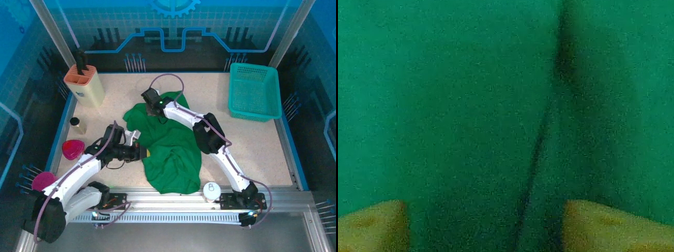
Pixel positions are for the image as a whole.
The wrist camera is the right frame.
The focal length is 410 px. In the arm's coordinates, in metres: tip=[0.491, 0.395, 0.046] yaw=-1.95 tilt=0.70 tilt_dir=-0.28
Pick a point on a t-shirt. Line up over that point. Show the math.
T-shirt: at (457, 78)
Where the gripper would land: (490, 213)
Gap right in the picture ≈ -0.009 m
Gap up in the picture ≈ 0.037 m
Picture right, in the arm's axes = (cos(yaw), sin(yaw)) = (cos(-1.95), sin(-1.95)) = (-0.370, -0.929)
Picture up, in the arm's axes = (-sin(yaw), cos(yaw)) = (0.929, -0.370)
Move = gap right · picture right + gap up · picture up = -0.009 · (-0.370, -0.929) + 0.037 · (0.929, -0.370) = (0.038, -0.005) m
Target = tip + move = (0.491, 0.395) + (0.038, -0.005) = (0.529, 0.390) m
Length of the move = √(0.038² + (-0.005)²) = 0.038 m
Lined up already (within 0.02 m)? 0.038 ≥ 0.02, so no
